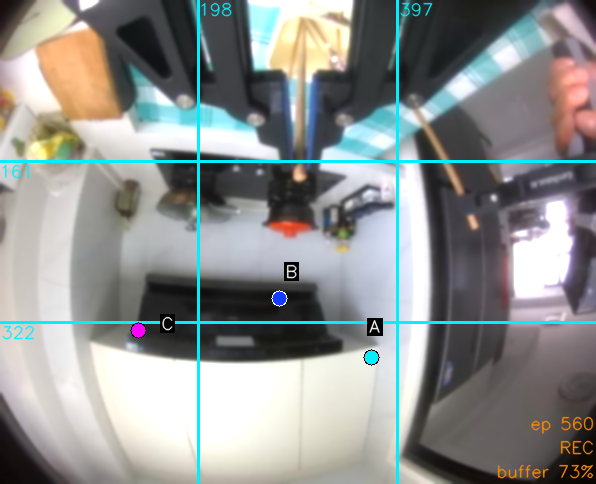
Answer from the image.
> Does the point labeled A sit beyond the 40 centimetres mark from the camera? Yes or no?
yes
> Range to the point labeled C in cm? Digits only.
67.0
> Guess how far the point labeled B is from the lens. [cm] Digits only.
107.7
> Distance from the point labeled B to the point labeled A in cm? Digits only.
52.8
